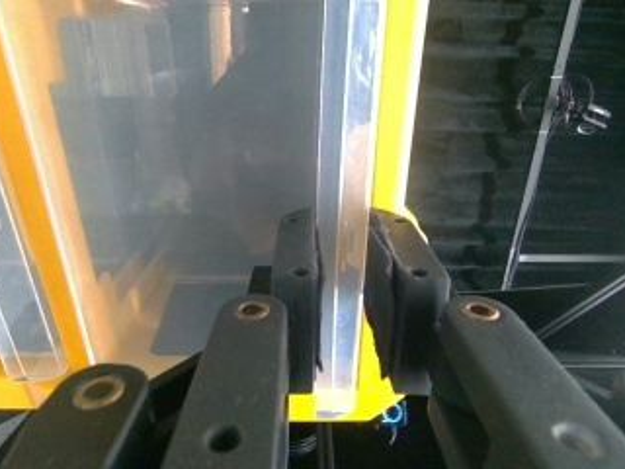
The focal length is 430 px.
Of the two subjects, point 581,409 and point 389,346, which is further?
point 389,346

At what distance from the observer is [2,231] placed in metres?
0.113

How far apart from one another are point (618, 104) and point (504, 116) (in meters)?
0.459

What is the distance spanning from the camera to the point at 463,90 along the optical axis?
6.179 feet

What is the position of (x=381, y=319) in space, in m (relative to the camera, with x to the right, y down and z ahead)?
(0.014, 0.017, 0.087)

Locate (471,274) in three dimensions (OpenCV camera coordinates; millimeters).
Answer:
(826, 208, 2212)

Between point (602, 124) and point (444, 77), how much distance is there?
67.9 cm

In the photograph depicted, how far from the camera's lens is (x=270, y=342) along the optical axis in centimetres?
6.4

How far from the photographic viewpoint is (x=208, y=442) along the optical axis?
4.8 cm

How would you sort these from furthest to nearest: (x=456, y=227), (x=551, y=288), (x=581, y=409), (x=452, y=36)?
(x=456, y=227)
(x=452, y=36)
(x=551, y=288)
(x=581, y=409)

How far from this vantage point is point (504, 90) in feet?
6.174

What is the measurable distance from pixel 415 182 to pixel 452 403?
6.701 feet

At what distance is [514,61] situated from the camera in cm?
183.7

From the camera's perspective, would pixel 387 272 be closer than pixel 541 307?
Yes

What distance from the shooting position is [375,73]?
8.0 cm

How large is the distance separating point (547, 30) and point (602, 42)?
23.1cm

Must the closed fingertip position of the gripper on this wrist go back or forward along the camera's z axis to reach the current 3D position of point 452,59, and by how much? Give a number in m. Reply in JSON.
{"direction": "forward", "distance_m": 1.723}

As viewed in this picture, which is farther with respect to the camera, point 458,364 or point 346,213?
point 346,213

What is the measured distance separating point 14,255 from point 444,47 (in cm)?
199.0

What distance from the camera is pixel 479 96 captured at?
1.896 metres

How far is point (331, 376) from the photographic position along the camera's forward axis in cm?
10.6

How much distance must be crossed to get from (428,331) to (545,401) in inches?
1.04

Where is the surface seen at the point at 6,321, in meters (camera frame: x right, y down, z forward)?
(-0.090, 0.025, 0.122)

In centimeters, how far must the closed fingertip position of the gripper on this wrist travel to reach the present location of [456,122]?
199.6

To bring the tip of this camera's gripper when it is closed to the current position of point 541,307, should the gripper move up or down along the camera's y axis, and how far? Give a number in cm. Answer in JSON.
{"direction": "down", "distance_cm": 21.8}

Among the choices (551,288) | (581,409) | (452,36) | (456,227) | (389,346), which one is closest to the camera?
(581,409)

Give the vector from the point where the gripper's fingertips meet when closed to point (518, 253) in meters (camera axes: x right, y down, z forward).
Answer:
(1.035, 0.088, 2.042)
